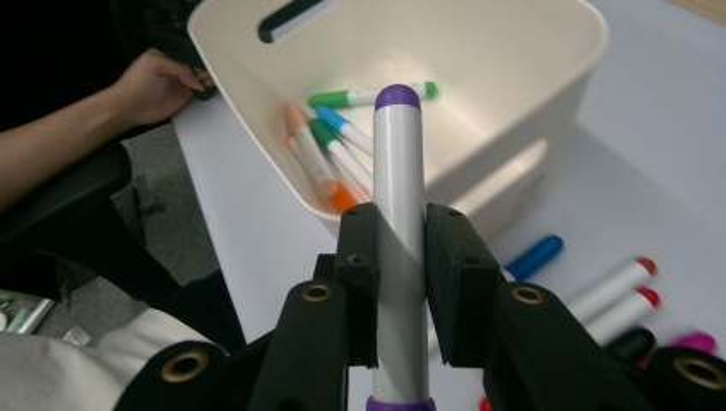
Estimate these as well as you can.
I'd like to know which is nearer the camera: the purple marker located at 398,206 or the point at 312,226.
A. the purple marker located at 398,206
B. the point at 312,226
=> A.
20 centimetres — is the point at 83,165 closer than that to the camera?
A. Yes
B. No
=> B.
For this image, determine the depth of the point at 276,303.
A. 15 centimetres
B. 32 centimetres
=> B.
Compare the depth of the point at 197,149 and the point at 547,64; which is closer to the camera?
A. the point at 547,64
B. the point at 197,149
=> A.
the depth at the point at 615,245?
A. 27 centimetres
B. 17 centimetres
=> A.
